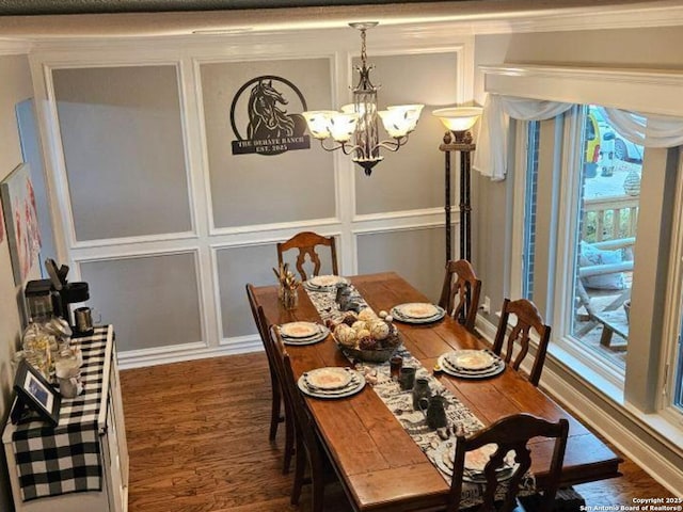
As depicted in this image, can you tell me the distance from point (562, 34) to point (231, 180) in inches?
96.3

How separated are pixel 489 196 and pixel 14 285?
3.34 metres

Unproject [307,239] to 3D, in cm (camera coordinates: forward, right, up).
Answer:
(479, -23, 11)

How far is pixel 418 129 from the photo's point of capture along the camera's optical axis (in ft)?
17.5

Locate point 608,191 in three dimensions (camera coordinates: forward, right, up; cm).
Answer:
(414, 157, 38)

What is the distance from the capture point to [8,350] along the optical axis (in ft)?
9.91

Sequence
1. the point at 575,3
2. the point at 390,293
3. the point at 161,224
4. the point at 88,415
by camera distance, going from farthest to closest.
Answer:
the point at 161,224
the point at 390,293
the point at 88,415
the point at 575,3

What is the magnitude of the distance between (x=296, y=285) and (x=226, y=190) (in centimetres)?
131

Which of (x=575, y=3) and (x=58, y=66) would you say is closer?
(x=575, y=3)

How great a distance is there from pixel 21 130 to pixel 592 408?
3.94m

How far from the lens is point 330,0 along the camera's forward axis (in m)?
0.87

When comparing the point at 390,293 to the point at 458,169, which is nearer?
the point at 390,293

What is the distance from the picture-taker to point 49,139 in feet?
15.5

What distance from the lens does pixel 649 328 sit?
12.0 ft

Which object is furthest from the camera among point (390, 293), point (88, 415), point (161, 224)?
point (161, 224)

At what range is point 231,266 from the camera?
5.29 metres

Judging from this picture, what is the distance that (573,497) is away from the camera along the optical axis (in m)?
2.91

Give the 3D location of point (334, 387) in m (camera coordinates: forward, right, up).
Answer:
(3.06, -0.03, -0.57)

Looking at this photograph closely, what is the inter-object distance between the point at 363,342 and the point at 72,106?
2761mm

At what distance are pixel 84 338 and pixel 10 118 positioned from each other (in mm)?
1227

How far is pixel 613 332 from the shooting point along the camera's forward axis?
4246mm

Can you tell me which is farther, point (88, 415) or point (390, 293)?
point (390, 293)

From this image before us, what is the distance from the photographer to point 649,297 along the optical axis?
11.8ft
